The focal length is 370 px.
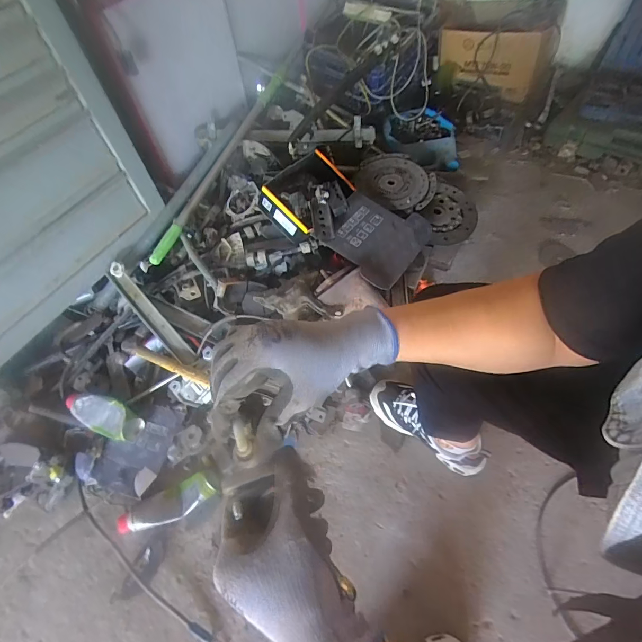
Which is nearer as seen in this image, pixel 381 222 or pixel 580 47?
pixel 381 222

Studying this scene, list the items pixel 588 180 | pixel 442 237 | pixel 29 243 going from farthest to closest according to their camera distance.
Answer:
pixel 588 180, pixel 442 237, pixel 29 243

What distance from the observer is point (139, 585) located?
0.73 meters

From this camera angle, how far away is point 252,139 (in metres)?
1.14

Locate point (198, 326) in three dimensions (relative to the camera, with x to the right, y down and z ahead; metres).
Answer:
(-0.302, 0.014, 0.928)

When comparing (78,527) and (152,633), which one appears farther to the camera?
(78,527)

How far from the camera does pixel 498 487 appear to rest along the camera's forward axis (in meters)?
0.77

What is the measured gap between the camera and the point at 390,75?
1.25 metres

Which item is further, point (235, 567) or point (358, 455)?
point (358, 455)

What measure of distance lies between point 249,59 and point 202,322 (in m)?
0.86

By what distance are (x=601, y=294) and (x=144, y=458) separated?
847 mm

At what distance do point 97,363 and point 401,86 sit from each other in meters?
1.32

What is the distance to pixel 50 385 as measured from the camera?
0.95m

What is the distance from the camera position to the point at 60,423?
86.9 centimetres

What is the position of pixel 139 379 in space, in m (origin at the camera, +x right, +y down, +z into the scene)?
(-0.424, 0.136, 0.876)

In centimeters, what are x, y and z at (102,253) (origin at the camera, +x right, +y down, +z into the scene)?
(-56.6, -17.5, 97.0)

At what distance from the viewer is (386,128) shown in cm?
123.4

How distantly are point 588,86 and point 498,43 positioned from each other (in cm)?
48.5

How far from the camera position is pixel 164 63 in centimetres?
108.8

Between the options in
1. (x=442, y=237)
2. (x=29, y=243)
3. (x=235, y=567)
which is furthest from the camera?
(x=442, y=237)

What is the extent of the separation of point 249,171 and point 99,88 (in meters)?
0.43

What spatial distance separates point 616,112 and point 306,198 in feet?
3.52

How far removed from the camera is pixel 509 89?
1346 millimetres
